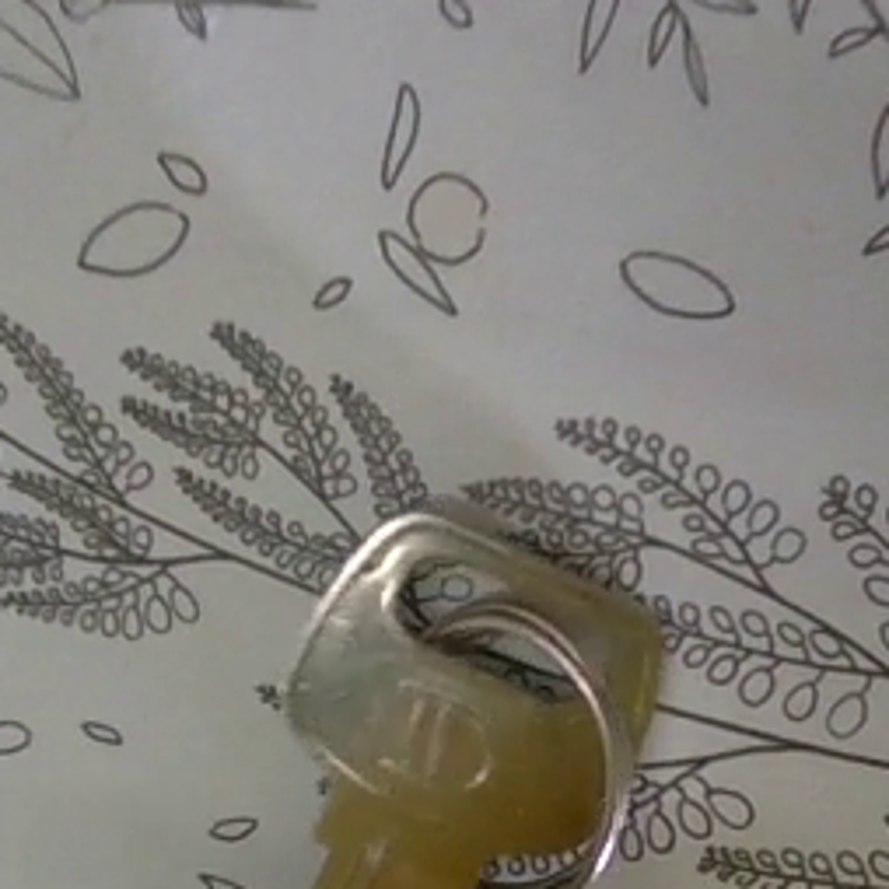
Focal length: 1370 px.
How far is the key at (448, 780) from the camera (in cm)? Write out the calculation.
Real span ≈ 2.3 cm
Opposite edges: (323, 768), (625, 799)
Apparent span = √((625 - 323)² + (799 - 768)²) = 304 px
Distance from the camera = focal length · real span / apparent span = 1370 · 2.3 / 304 = 10.4 cm
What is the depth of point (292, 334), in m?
0.098
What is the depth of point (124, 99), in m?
0.098
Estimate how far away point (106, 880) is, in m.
0.107
